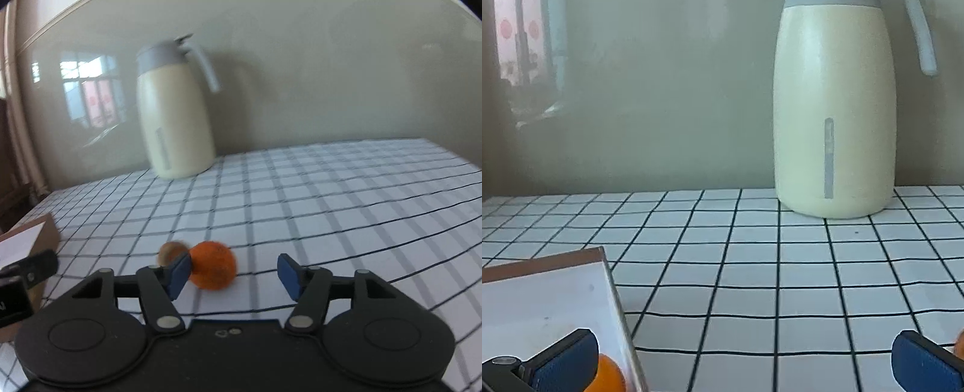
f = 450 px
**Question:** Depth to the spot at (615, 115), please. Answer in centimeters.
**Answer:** 58.8 centimetres.

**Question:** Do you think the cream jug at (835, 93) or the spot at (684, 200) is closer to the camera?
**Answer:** The cream jug at (835, 93).

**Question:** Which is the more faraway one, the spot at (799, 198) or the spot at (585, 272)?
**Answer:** The spot at (799, 198).

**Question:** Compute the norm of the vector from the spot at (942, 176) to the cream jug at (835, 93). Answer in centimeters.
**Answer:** 24.2 centimetres.

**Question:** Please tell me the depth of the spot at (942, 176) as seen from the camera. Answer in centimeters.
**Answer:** 54.9 centimetres.

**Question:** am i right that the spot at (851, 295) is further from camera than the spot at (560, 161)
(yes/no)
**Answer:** No.

